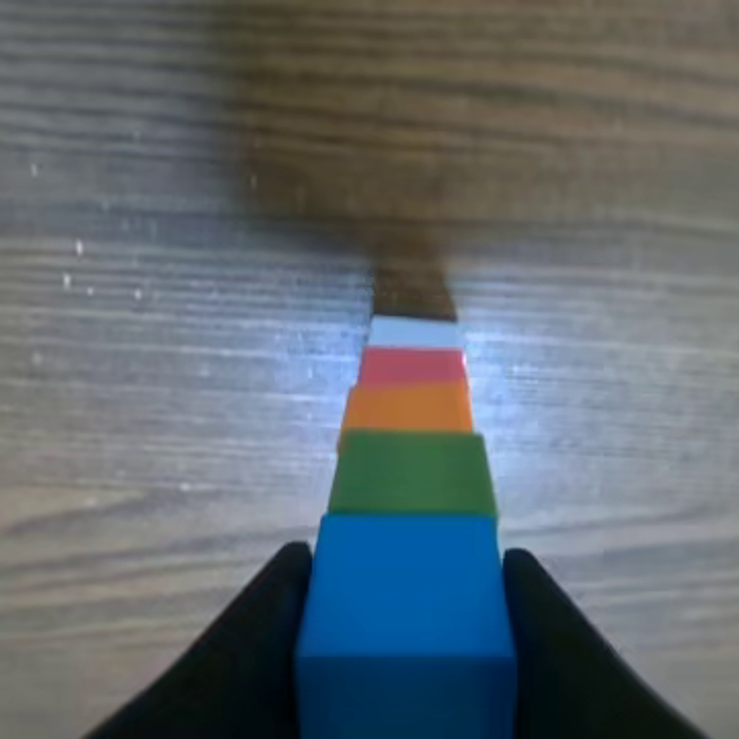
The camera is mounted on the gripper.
Question: Give the end-effector-frame move to the green cube near (x=409, y=473), all three parts. Answer in a sentence.
Answer: Reaching the green cube near (x=409, y=473) means the fingers travel 0.000 m to the right, 0.008 m up and 0.016 m forward.

